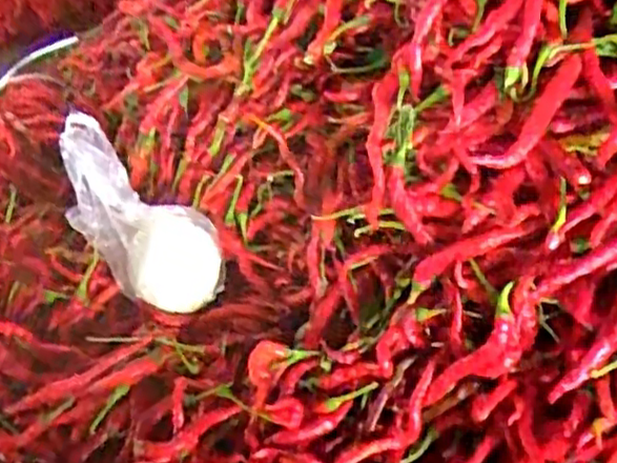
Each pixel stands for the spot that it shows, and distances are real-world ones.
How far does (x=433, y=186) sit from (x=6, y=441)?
400 millimetres

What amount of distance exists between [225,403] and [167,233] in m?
0.187

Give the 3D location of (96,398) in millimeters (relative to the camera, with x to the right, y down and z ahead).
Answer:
(-183, 144, 620)

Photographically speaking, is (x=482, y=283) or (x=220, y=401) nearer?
(x=482, y=283)

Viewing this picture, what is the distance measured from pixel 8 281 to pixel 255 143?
29.9cm

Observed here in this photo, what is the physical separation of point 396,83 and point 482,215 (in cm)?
11.9

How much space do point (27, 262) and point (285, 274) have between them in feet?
0.935

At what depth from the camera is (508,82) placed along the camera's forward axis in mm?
479

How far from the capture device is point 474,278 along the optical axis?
505 mm

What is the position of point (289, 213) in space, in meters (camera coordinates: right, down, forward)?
(-0.018, -0.018, 0.693)

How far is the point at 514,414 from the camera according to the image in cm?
48.6

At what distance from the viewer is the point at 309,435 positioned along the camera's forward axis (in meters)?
0.553

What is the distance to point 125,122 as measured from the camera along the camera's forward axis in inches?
35.05

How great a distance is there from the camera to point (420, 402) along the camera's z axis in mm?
531

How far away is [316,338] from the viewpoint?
604mm

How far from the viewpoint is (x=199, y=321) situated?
2.251 feet

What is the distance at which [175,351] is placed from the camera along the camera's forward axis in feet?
2.086

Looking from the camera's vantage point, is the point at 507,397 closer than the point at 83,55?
Yes

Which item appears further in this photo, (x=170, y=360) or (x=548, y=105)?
(x=170, y=360)

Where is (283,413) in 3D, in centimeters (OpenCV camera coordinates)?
(-1.9, 13.8, 55.0)

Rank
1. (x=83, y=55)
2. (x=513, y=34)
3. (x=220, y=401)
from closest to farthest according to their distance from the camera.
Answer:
(x=513, y=34) → (x=220, y=401) → (x=83, y=55)

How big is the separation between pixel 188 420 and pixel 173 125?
0.353 meters

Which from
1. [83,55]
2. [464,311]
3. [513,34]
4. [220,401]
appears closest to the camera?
[513,34]
